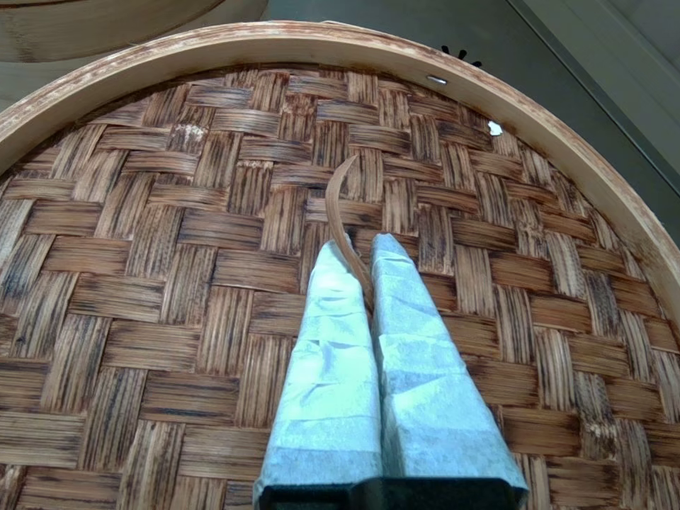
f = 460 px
<question>does the lid seen at x=152, y=283 sit closer to the lens than the spot at pixel x=89, y=461 does
(A) Yes (B) No</question>
<answer>(B) No</answer>
<question>the depth at the spot at pixel x=5, y=296?
(A) 2.6in (B) 3.7in (C) 5.3in</question>
<answer>(C) 5.3in</answer>
<question>Distance of the spot at pixel x=183, y=469 from the lens?
(A) 1.3in (B) 8.9in (C) 4.6in (D) 2.4in</question>
<answer>(C) 4.6in</answer>
<question>Does the spot at pixel x=107, y=62 fall at a range of less than 3in from the camera?
(A) No (B) Yes</question>
<answer>(A) No</answer>
